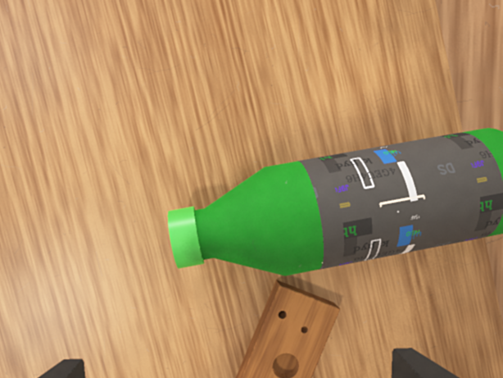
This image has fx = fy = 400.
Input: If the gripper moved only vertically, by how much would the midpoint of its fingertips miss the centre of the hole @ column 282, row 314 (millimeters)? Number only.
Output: 36
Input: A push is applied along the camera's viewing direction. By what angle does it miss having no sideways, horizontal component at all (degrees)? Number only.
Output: 6
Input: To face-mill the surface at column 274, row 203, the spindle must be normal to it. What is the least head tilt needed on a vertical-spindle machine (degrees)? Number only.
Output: 33
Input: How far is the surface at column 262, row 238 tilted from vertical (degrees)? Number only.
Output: 64
